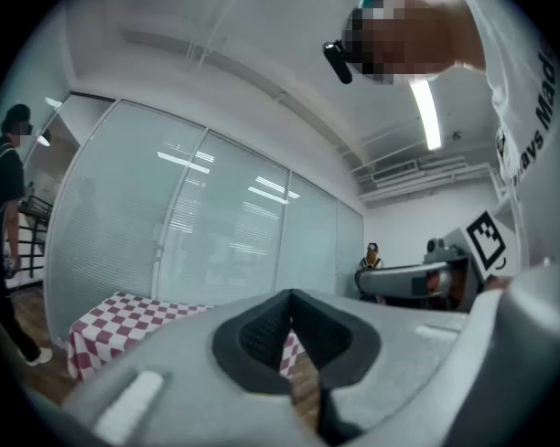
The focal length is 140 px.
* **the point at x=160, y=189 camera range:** 0.90 metres
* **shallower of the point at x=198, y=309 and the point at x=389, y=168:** the point at x=198, y=309
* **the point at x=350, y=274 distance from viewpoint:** 2.22 metres
